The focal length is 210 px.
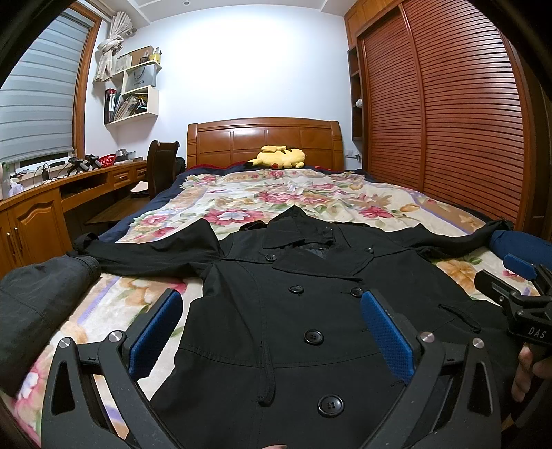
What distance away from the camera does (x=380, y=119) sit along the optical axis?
129.4cm

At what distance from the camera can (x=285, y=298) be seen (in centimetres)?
30.6

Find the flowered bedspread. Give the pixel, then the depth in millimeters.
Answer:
(310,197), 950 millimeters

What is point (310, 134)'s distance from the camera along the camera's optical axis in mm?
1777

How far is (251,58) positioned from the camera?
5.069ft

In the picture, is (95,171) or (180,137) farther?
(180,137)

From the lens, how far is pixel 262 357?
0.201 meters

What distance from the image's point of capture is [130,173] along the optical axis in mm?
1455

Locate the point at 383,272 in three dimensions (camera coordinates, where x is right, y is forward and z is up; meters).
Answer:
(0.214, 0.358, -0.076)

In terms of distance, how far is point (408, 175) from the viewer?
3.569ft

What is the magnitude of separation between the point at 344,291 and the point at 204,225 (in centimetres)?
30.4

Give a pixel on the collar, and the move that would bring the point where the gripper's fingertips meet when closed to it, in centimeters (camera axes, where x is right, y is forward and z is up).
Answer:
(296, 235), offset (6.3, 37.3, 2.6)

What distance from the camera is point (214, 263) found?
376mm

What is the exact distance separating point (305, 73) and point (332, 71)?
281 mm

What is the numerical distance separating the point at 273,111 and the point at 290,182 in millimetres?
925

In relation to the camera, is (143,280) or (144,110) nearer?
(143,280)

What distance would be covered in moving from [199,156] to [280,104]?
892 mm

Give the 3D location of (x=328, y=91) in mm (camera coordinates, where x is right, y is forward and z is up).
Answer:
(572, 1704, 1376)
